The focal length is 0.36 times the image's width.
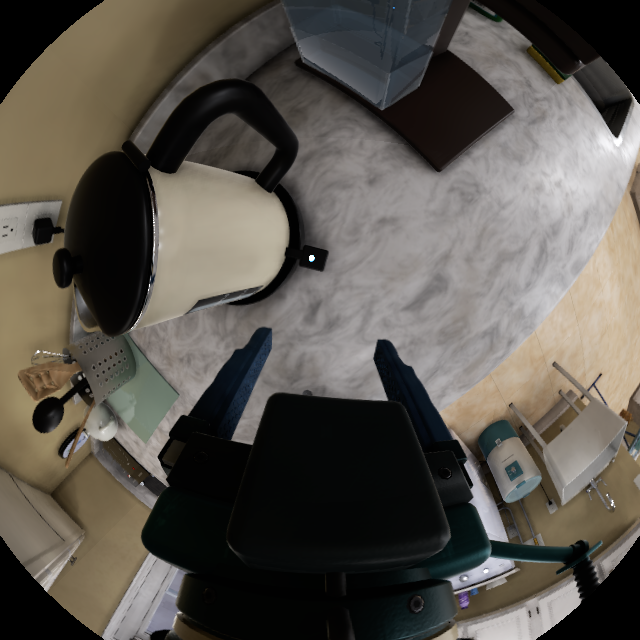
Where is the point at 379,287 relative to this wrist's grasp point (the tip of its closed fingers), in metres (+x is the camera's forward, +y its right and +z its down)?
(0.120, 0.073, -0.059)

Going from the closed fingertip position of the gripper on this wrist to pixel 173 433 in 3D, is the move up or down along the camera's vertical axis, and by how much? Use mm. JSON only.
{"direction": "down", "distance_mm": 21}

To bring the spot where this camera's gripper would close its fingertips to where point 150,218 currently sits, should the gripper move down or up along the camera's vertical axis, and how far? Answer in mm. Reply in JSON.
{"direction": "up", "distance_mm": 66}

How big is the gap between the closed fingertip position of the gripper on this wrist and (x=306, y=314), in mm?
149

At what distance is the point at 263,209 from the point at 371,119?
0.200 metres

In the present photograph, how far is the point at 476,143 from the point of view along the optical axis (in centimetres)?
20.1

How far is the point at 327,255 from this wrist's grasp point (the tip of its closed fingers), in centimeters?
12.8

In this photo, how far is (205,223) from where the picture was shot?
120 mm

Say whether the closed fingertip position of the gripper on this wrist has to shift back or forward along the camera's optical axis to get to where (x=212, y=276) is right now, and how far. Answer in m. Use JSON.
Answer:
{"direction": "back", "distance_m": 0.022}

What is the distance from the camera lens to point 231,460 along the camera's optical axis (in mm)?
50

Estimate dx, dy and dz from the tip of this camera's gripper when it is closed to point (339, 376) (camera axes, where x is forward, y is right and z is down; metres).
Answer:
(0.168, 0.026, 0.066)

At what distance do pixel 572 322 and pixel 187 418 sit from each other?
2.207 m

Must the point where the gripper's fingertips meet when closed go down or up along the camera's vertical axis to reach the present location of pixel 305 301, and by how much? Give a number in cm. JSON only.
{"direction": "up", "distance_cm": 4.2}

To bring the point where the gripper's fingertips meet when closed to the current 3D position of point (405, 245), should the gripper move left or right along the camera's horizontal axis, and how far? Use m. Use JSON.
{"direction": "right", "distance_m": 0.104}

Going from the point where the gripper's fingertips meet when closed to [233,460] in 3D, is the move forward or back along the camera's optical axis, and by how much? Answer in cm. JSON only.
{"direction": "back", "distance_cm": 11.7}

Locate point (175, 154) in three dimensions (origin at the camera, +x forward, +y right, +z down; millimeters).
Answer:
(85, -77, -89)

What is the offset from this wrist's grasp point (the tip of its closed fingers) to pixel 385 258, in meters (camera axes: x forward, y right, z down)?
(0.108, 0.079, -0.094)

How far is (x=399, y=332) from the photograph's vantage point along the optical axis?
302 millimetres

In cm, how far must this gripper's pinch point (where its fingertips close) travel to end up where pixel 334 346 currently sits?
15.6

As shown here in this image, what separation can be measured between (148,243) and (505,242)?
0.379 meters
